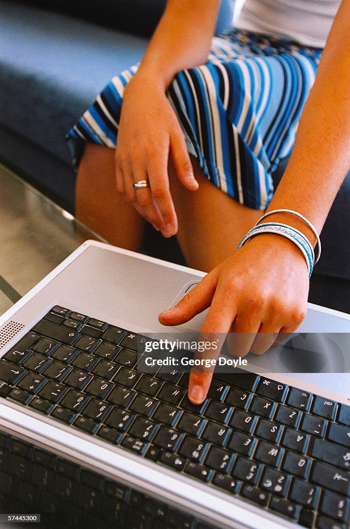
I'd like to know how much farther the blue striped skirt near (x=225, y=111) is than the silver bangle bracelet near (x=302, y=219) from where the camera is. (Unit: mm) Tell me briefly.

209mm behind.

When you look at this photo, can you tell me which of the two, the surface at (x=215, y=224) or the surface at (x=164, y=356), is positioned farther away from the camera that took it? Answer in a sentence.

The surface at (x=215, y=224) is further away.

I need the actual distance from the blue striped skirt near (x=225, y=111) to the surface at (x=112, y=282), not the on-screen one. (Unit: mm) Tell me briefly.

About 333mm.

